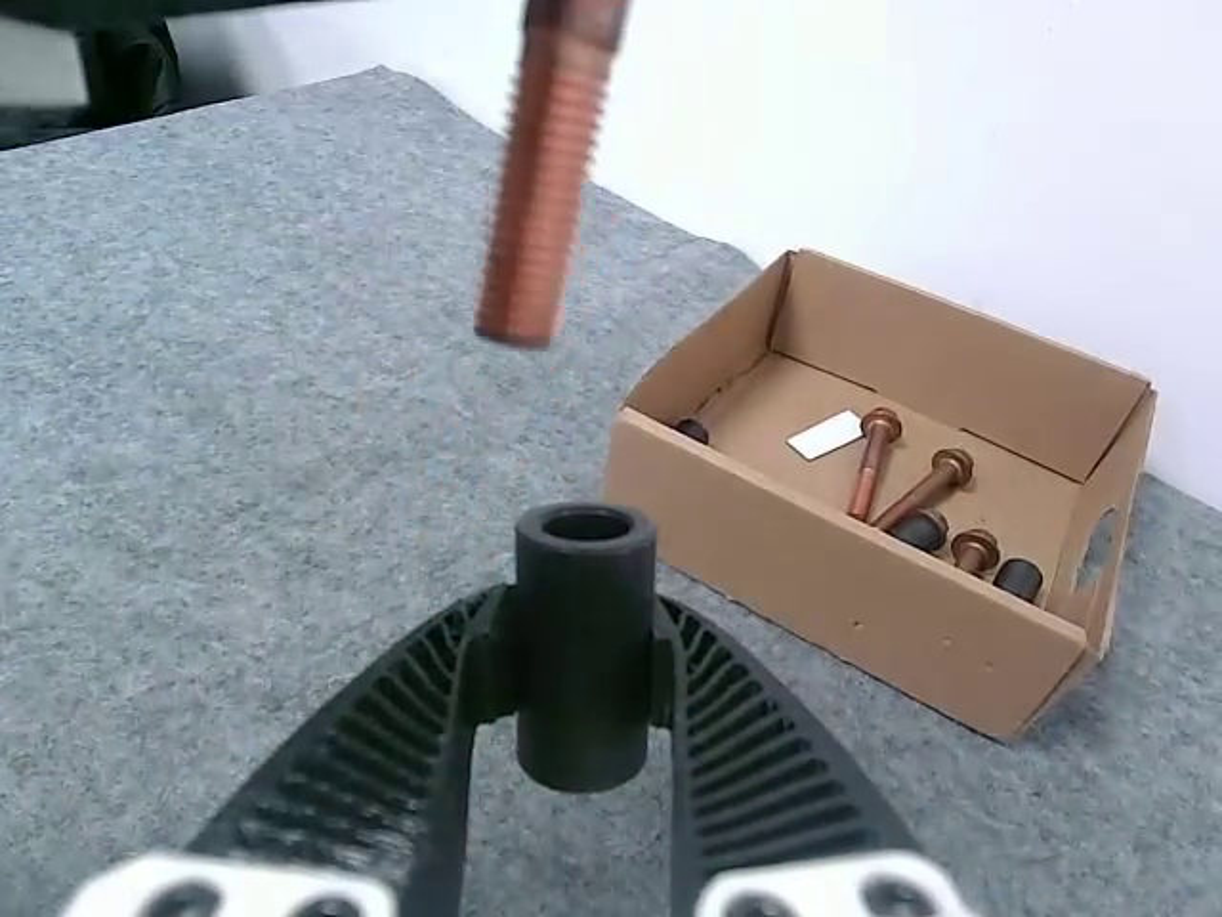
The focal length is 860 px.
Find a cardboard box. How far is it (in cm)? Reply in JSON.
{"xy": [825, 335], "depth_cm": 47.5}
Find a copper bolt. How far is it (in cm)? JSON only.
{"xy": [881, 425], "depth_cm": 43.7}
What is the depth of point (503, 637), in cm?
12.0
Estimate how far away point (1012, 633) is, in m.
0.294
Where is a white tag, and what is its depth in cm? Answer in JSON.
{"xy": [837, 430], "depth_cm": 45.0}
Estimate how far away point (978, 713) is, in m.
0.324
